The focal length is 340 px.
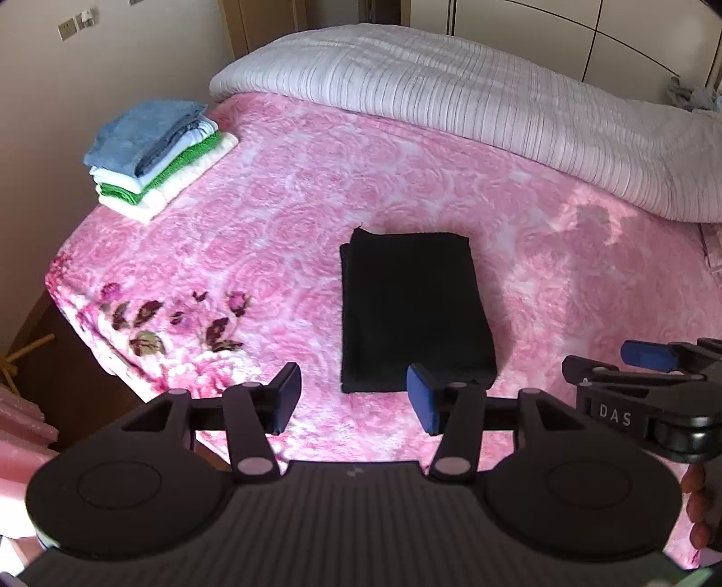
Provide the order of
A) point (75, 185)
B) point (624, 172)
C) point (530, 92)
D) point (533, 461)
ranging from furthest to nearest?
1. point (75, 185)
2. point (530, 92)
3. point (624, 172)
4. point (533, 461)

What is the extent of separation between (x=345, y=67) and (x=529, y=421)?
0.944m

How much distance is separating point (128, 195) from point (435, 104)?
0.722 m

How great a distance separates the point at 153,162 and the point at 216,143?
19.3cm

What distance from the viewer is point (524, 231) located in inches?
23.09

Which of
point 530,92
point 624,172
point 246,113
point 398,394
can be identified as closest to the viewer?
point 398,394

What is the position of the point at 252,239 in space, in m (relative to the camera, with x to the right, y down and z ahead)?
(-0.183, -0.086, 0.583)

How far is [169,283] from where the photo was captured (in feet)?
1.714

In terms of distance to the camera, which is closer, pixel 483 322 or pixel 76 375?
pixel 483 322

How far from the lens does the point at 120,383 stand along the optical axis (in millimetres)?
934

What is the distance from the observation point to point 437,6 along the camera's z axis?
1.444m

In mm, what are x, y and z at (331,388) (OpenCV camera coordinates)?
(-30, 133, 430)

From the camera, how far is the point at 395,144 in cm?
73.8

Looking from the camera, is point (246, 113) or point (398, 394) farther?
point (246, 113)

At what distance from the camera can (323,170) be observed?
27.29 inches

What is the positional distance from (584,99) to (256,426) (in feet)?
3.780

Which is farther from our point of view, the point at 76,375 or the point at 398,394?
the point at 76,375

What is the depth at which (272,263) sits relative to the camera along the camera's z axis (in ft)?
1.807

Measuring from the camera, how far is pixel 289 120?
2.682ft

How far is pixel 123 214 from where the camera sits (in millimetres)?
615

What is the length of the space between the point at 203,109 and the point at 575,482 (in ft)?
2.639

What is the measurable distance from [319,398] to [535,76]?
1.070 m

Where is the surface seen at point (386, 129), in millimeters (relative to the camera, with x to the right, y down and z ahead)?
(81, -391, 771)
